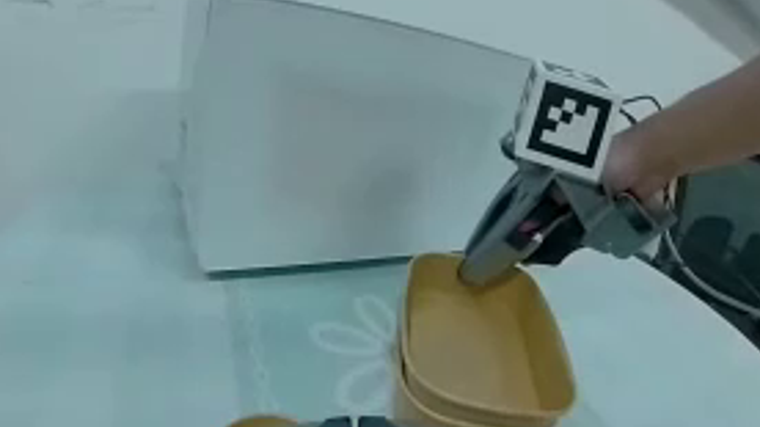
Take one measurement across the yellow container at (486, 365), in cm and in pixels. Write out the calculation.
Physical size ~ 13.5 cm
Edges: (401, 335), (567, 361)
Size in pixels = sqrt((567 - 401)**2 + (361 - 335)**2) = 168 px
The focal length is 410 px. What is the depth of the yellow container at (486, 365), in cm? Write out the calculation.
Depth = focal length * physical size / size in pixels = 410 * 13.5 / 168 = 32.9 cm
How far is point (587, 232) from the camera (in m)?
0.309
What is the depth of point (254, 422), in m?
0.209
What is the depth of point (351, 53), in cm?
33.2
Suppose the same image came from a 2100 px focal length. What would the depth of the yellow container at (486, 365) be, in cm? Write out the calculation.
Depth = focal length * physical size / size in pixels = 2100 * 13.5 / 168 = 168.8 cm
